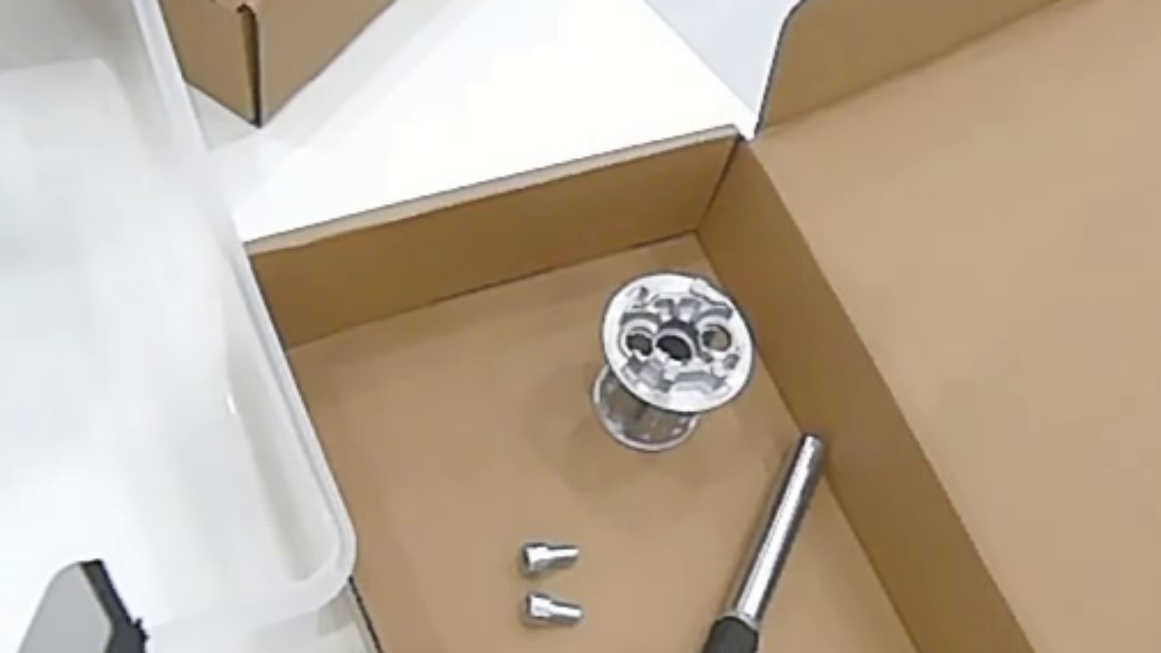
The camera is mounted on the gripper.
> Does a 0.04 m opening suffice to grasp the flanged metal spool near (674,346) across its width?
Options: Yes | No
No
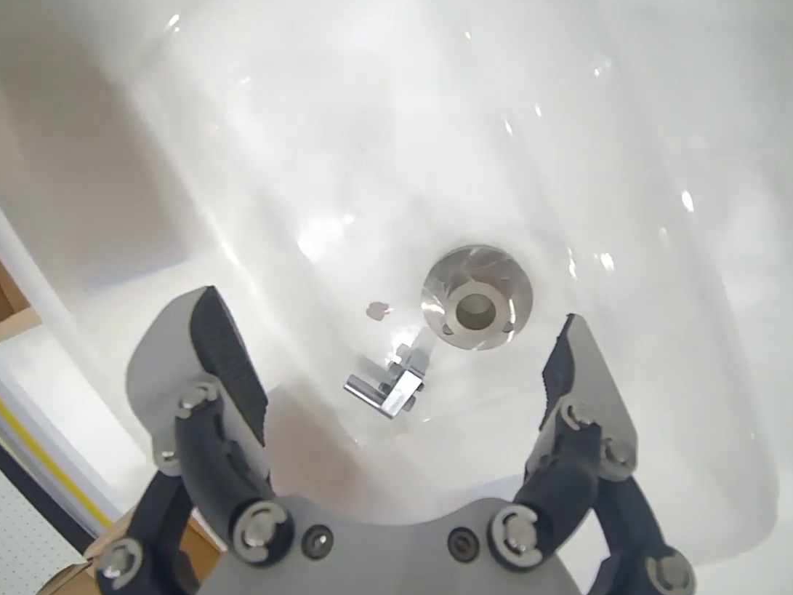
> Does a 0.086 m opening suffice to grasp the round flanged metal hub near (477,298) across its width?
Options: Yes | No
Yes
